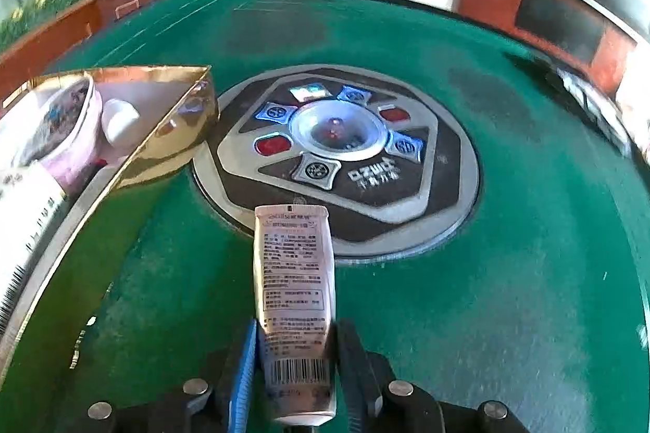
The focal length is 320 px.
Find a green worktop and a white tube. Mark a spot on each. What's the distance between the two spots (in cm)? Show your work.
Green worktop: pixel (533, 301), depth ~ 13.3 cm
White tube: pixel (296, 291), depth ~ 11.7 cm
Offset across the image ~ 12.7 cm
Depth offset = 13.3 - 11.7 = 1.6 cm
Straight-line distance = sqrt(offset across the image**2 + depth offset**2) = sqrt(12.7**2 + 1.6**2) = 12.8 cm
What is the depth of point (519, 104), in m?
0.237
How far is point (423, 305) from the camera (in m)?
0.136
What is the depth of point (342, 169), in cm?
17.8
